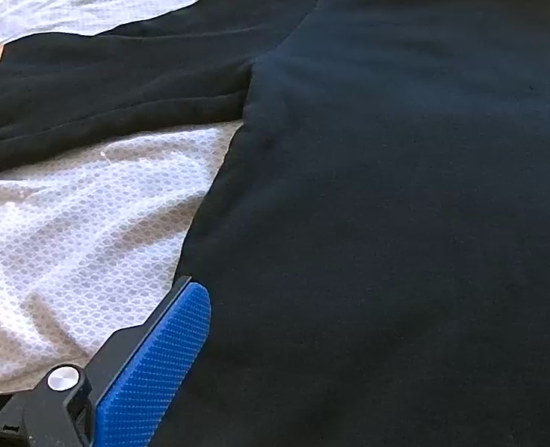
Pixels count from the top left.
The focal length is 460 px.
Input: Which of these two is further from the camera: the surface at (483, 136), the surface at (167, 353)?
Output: surface at (483, 136)
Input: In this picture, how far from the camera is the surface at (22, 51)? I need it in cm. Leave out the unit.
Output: 31
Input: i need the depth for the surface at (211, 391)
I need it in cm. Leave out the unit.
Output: 16
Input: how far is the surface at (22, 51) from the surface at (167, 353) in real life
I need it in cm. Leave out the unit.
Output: 31
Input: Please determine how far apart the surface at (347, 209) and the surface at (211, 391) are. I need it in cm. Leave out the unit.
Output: 10
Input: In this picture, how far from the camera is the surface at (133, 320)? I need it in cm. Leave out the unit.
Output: 19
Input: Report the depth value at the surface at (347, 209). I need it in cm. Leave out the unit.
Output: 20
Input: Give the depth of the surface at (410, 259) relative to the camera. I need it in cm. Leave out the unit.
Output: 18
